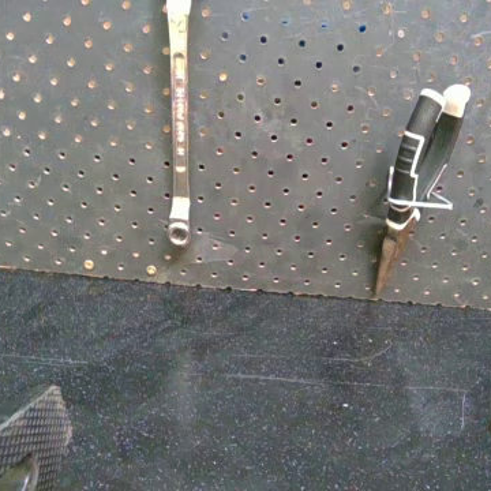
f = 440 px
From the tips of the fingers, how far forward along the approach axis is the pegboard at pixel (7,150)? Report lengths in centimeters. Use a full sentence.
Ignoring sideways offset, the pegboard at pixel (7,150) is ahead of the fingertips along the gripper's pointing direction by 25.1 cm.

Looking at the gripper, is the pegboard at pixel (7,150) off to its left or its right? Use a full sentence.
In this image, the pegboard at pixel (7,150) sits on the gripper's left.

